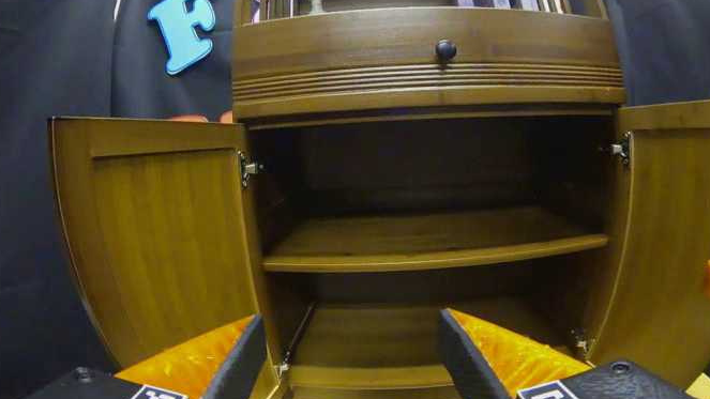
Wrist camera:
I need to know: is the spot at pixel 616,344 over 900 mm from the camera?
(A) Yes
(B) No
B
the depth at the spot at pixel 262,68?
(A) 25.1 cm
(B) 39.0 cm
B
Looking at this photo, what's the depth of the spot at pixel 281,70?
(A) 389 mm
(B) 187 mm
A
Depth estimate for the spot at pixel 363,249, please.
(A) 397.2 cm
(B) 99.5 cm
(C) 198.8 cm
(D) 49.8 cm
D
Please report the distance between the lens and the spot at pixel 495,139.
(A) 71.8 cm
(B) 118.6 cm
A
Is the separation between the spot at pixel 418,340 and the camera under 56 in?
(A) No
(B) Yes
B
